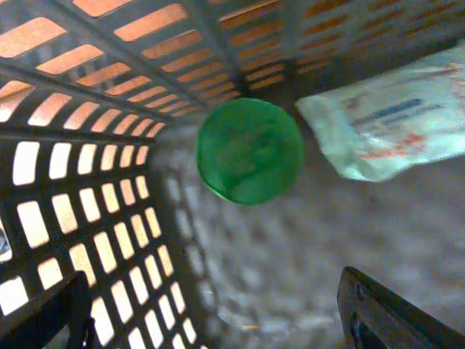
### What lateral and vertical jog brings the TCP onto the line toward the green packet at (425, 114), in cm?
Just 14.9 centimetres right and 1.3 centimetres up.

### Robot, how far forward along the gripper's axis is the green packet at (425, 114) from your fingertips, in cm?
Roughly 14.9 centimetres ahead of the tips.

